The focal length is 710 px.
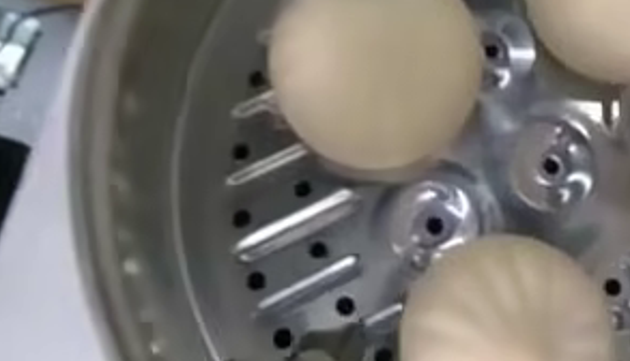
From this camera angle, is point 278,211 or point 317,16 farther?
point 278,211

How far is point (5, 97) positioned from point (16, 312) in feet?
2.094

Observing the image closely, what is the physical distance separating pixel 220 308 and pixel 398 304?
6.1 centimetres

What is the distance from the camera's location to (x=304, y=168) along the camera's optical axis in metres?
0.269

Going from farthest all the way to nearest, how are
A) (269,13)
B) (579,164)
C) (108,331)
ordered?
(269,13), (579,164), (108,331)

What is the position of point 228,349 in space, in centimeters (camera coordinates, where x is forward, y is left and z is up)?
(25.2, 2.8, -5.7)

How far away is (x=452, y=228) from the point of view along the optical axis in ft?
0.840

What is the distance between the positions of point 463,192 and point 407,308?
0.047 meters

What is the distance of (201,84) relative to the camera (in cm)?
26.3

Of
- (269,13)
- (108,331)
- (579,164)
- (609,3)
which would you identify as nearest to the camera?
(108,331)

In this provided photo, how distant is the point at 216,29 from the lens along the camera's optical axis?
266 mm

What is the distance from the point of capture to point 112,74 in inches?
8.55

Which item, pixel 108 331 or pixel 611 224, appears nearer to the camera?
pixel 108 331

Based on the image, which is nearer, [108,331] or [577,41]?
[108,331]

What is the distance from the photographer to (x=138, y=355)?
0.194 m

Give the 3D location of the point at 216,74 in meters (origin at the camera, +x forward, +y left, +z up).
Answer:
(0.269, 0.034, 0.039)

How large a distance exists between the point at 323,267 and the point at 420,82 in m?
0.078

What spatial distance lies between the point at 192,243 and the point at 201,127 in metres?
0.042

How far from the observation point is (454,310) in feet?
0.781

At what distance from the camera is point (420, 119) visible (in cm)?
23.1

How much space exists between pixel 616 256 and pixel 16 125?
2.900 feet

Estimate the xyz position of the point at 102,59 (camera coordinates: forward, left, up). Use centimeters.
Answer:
(21.5, 5.8, 3.4)

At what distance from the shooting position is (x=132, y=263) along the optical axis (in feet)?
0.693
